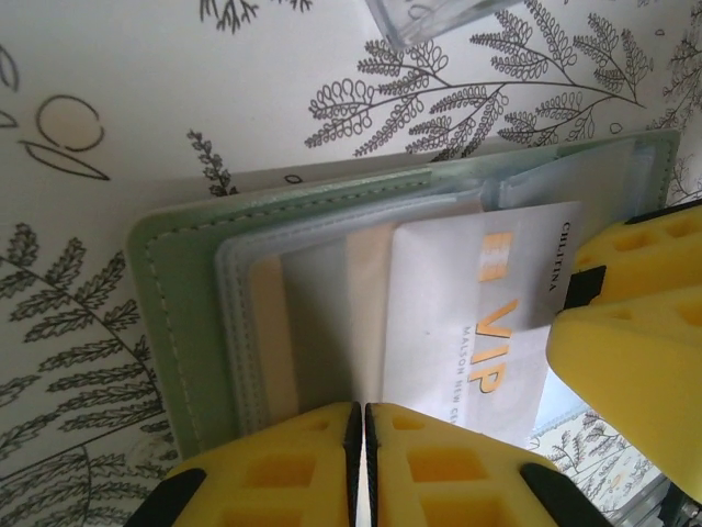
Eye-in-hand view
(1) Would the pale grey-green card holder near (177,318) be left of centre in a horizontally flipped copy of this image?
Solution: No.
(2) If this photo were rotated 90 degrees counterclockwise, would the pale grey-green card holder near (177,318) end up nearer the top or bottom?
Solution: Bottom.
